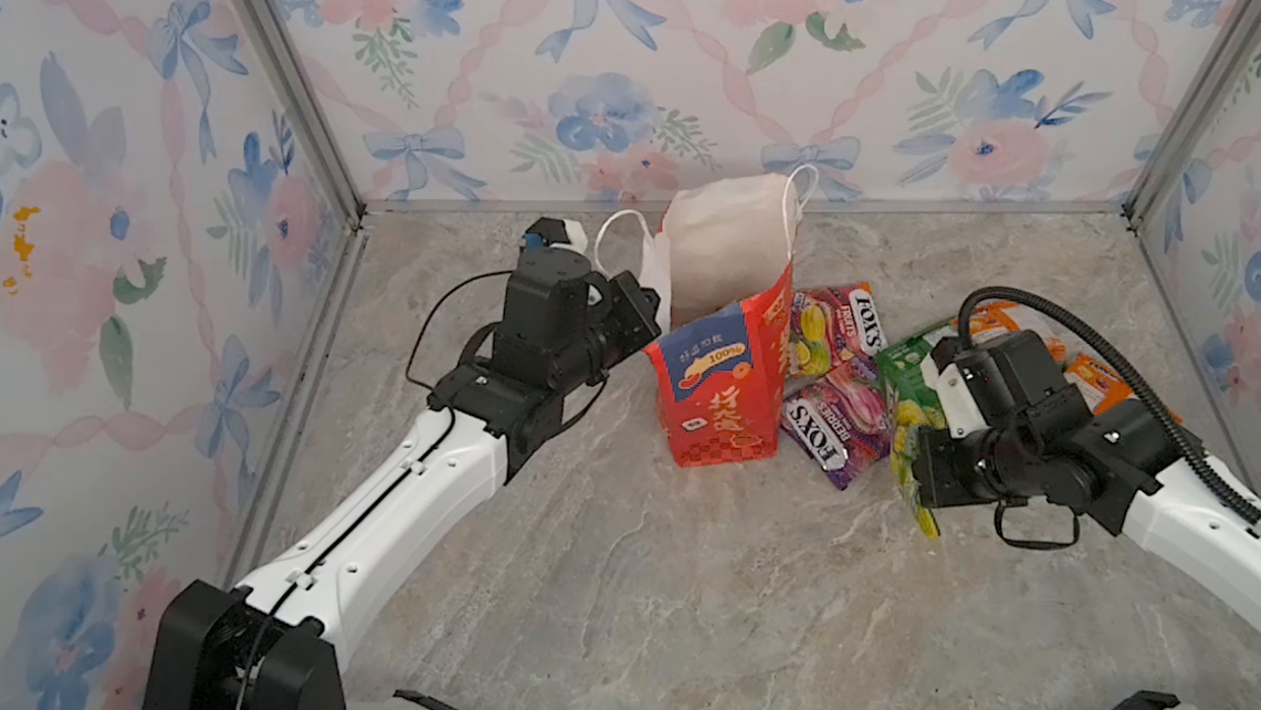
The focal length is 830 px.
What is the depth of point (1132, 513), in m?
0.535
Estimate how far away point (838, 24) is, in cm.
104.6
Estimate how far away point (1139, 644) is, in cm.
84.6
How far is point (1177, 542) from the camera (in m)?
0.514
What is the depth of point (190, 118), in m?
0.896
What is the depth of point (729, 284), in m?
1.020
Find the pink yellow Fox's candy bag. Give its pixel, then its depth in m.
(833, 329), 1.063 m
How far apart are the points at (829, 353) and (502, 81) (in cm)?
56.3
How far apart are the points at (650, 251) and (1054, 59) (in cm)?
62.4
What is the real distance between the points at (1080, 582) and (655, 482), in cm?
47.3
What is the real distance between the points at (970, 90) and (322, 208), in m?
0.938
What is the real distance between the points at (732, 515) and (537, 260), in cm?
43.3
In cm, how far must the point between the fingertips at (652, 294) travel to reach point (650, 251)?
4.7
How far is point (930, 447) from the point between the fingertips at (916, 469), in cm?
11.0
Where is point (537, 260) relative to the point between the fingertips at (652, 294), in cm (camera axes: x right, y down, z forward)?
-7.9, -2.7, -18.9
